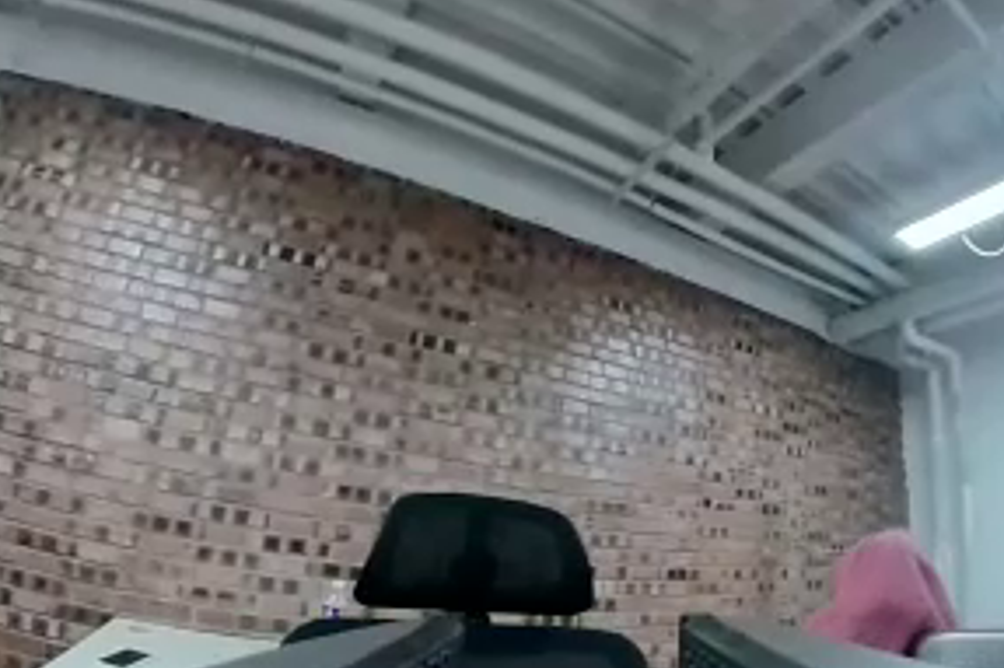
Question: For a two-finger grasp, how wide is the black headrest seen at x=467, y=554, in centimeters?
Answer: 16.8 cm wide.

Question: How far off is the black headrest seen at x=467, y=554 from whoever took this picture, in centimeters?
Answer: The black headrest seen at x=467, y=554 sits about 70.7 cm away.

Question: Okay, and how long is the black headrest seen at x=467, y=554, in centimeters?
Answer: Somewhere around 30.0 cm.

